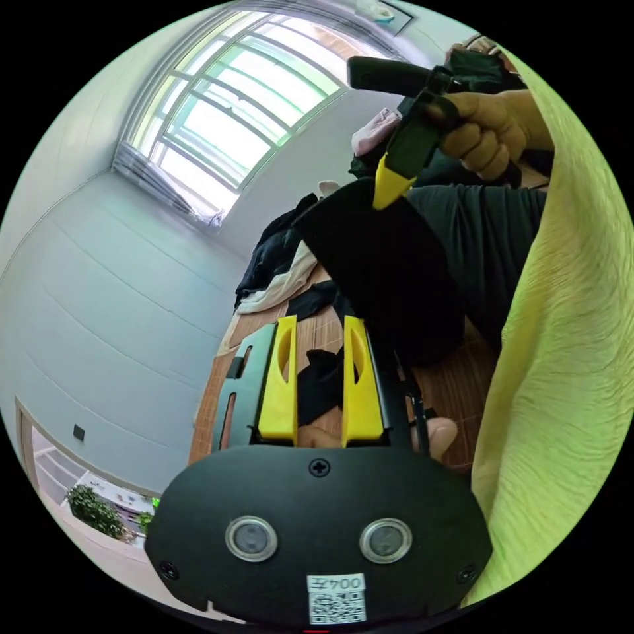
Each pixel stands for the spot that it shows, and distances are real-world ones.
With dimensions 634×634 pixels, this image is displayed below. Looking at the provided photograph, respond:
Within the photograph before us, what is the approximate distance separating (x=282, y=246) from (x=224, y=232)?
181.1 cm

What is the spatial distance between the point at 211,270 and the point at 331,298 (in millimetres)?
2212

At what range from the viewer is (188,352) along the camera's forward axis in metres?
1.657

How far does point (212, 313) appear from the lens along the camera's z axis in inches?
80.62

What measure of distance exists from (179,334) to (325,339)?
1816 millimetres

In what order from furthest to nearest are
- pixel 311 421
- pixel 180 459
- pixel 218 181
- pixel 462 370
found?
pixel 218 181 → pixel 180 459 → pixel 311 421 → pixel 462 370

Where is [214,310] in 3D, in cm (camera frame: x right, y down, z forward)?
(-131.0, -13.9, 208.1)

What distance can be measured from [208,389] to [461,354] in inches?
57.22

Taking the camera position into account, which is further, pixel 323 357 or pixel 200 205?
pixel 200 205

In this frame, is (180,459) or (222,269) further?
(222,269)

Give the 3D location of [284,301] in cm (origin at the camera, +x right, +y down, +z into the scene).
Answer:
(-19.5, -10.8, 100.2)

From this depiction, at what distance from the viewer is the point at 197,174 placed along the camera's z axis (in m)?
1.787

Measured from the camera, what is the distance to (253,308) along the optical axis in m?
1.245

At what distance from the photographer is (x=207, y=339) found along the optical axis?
6.182 ft

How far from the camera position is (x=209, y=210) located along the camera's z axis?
220.1 centimetres

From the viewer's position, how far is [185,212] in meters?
1.973

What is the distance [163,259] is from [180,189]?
119.6 cm

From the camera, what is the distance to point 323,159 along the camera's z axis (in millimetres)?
1530

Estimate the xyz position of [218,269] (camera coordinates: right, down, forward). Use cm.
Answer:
(-141.3, -72.4, 231.0)

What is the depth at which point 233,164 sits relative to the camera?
1.791 m

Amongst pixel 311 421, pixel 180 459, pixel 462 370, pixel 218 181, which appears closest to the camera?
pixel 462 370

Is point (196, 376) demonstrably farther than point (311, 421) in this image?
Yes

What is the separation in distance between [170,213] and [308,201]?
87.45 inches
